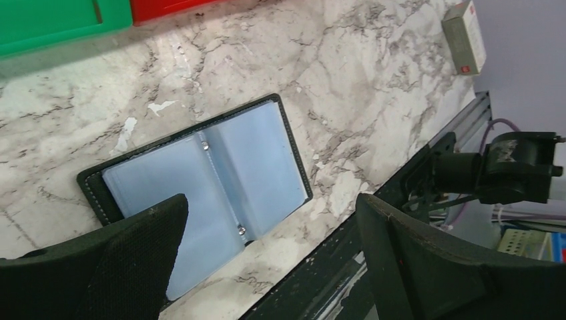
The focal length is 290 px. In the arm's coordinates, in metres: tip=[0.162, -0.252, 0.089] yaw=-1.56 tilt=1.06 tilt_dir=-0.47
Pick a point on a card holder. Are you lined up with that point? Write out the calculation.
Card holder: at (227, 163)
Spot straight below the gripper: (209, 190)
Gap right in the picture ≈ 0.015 m
Gap up in the picture ≈ 0.020 m
Picture right, in the arm's axes = (cos(yaw), sin(yaw)) = (cos(-1.56), sin(-1.56)) = (0.011, -1.000)
Picture up, in the arm's axes = (-sin(yaw), cos(yaw)) = (1.000, 0.011)
Move = gap right · picture right + gap up · picture up = 0.015 · (0.011, -1.000) + 0.020 · (1.000, 0.011) = (0.020, -0.015) m
New position = tip + move = (0.162, -0.252) + (0.020, -0.015) = (0.182, -0.267) m
Distance to move = √(0.020² + (-0.015)²) = 0.025 m
Lined up (within 0.02 m)? 0.025 ≥ 0.02, so no
